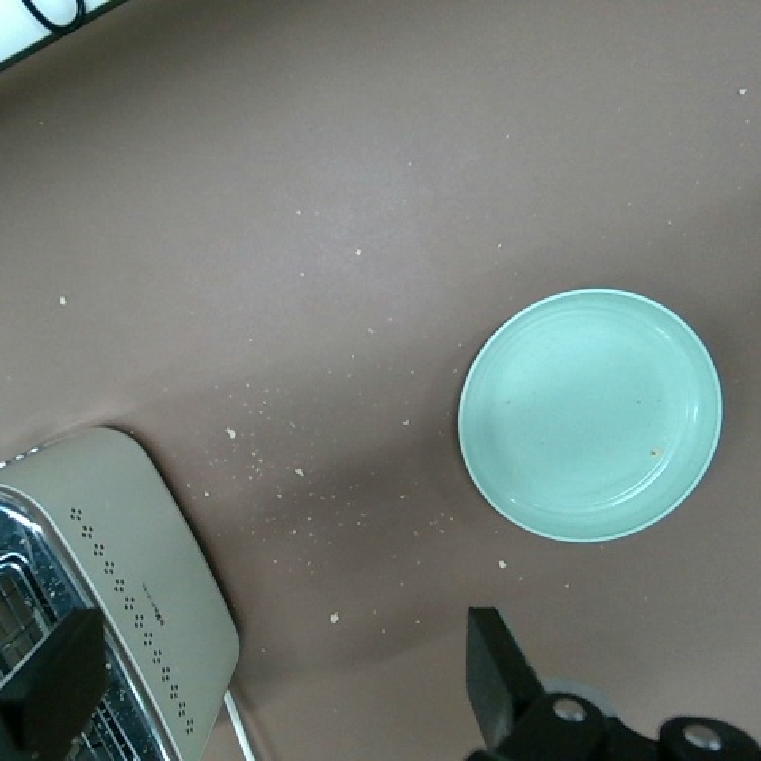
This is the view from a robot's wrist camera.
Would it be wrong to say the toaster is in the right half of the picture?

Yes

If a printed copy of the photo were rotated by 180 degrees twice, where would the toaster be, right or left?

Left

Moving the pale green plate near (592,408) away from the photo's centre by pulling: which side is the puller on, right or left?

Right

